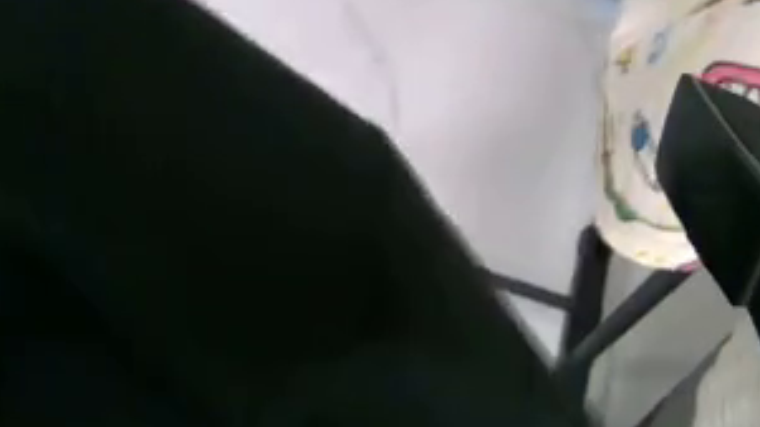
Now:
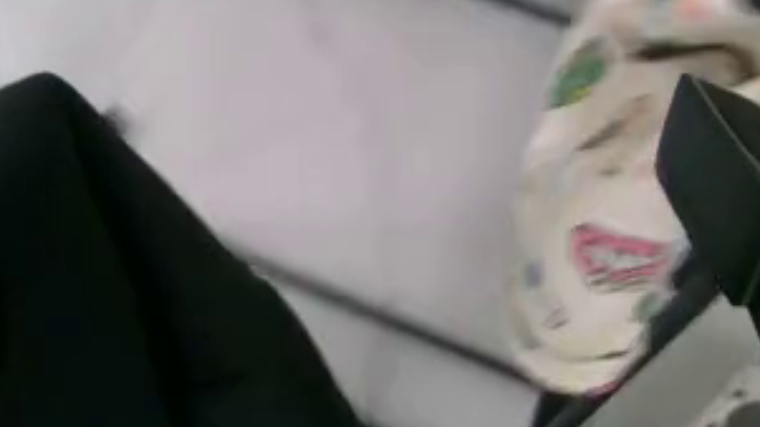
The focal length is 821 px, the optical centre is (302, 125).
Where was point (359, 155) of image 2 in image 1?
[364, 92]
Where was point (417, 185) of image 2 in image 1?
[426, 119]
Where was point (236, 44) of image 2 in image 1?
out of view
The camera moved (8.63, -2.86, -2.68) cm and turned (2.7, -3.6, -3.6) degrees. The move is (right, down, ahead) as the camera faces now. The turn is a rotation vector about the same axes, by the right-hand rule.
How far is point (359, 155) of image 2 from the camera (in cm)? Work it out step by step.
In image 1: (364, 92)
Lens distortion: small
Corrected for the turn = (364, 92) rotated by (-2.7, 3.6, 3.6) degrees = (417, 136)
Parallax in x = 417 − 359 = 58 px
Pixels from centre = 417 − 302 = 115 px
Depth = (focal length × move right − pixels from centre × move ahead) / parallax = (821 × 8.63 − 115 × (-2.68)) / 58 = (7085.23 − (-308.2)) / 58 = 7393.43 / 58 = 127.5 cm
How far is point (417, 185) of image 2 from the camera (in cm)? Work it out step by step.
In image 1: (426, 119)
Lens distortion: small
Corrected for the turn = (426, 119) rotated by (-2.7, 3.6, 3.6) degrees = (478, 167)
Parallax in x = 478 − 417 = 61 px
Pixels from centre = 478 − 302 = 176 px
Depth = (focal length × move right − pixels from centre × move ahead) / parallax = (821 × 8.63 − 176 × (-2.68)) / 61 = (7085.23 − (-471.68)) / 61 = 7556.91 / 61 = 123.9 cm
